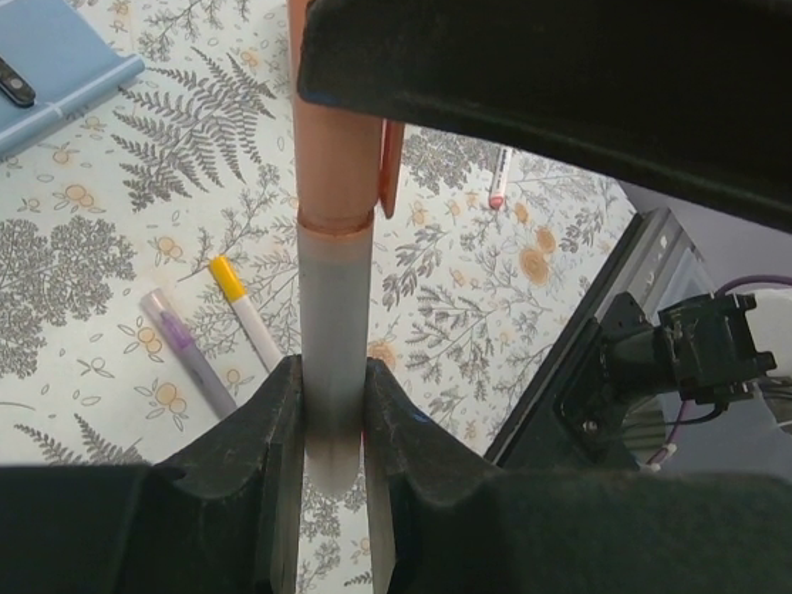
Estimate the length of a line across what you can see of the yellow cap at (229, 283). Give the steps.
Real size ~ 2.8 cm
Edges: (215, 259), (238, 297)
Apparent size = sqrt((238 - 215)**2 + (297 - 259)**2) = 44 px
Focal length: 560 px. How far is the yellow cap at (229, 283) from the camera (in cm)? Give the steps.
Distance from the camera = focal length * real size / apparent size = 560 * 2.8 / 44 = 35.6 cm
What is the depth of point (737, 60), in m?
0.067
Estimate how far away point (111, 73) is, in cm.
35.0
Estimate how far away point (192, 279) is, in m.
0.355
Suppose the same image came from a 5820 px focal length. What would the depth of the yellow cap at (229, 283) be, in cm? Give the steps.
Distance from the camera = focal length * real size / apparent size = 5820 * 2.8 / 44 = 370.4 cm
